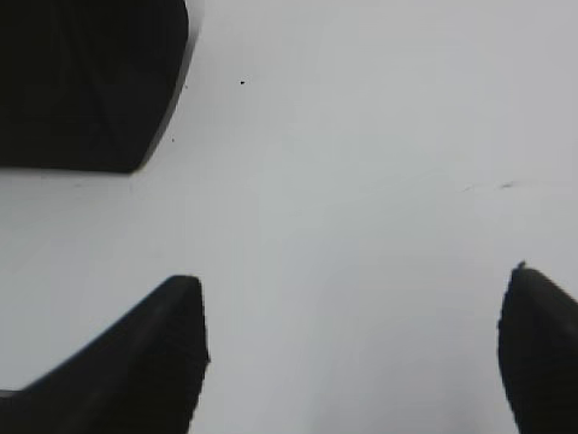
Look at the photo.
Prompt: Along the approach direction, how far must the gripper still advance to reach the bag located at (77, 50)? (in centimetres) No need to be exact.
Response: 25

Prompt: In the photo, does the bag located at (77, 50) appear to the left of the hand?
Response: Yes.

